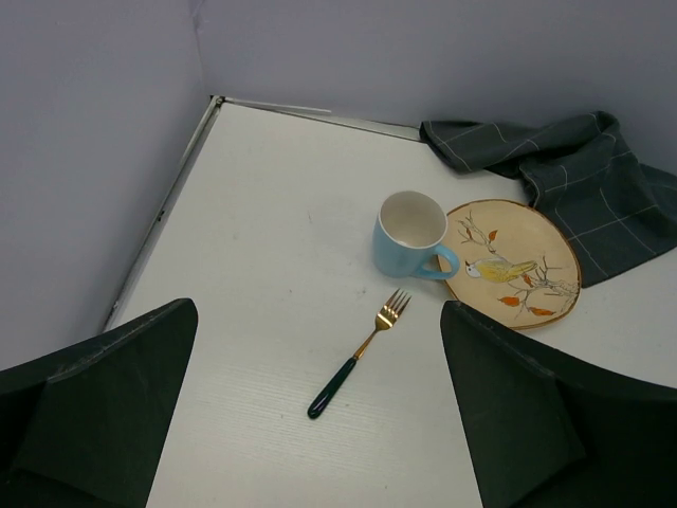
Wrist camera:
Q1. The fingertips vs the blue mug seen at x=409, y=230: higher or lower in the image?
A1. lower

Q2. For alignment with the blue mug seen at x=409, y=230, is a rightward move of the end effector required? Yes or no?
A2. yes

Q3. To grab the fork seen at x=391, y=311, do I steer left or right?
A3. right

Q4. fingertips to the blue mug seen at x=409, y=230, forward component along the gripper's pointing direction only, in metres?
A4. 0.293

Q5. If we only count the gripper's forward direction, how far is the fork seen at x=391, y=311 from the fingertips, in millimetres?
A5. 202

